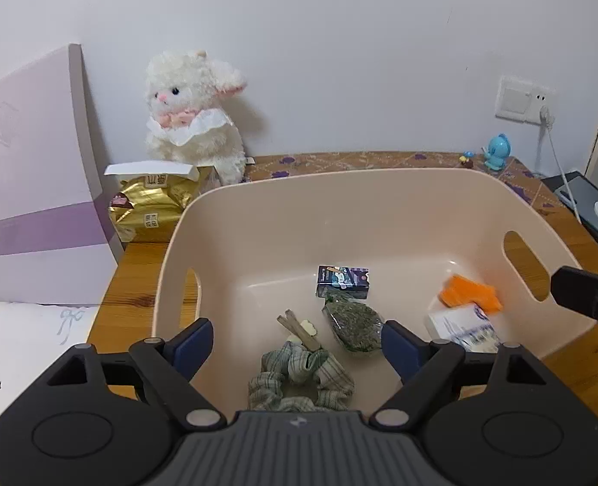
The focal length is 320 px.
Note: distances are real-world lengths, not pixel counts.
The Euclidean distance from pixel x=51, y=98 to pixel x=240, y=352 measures 53.3 centimetres.
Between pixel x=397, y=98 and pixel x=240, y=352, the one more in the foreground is pixel x=240, y=352.
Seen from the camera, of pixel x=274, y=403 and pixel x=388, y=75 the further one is pixel x=388, y=75.
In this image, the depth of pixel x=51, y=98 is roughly 39.4 centimetres.
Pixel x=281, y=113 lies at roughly 53.3 centimetres from the camera.
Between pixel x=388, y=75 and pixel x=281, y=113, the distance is 20.2 centimetres.
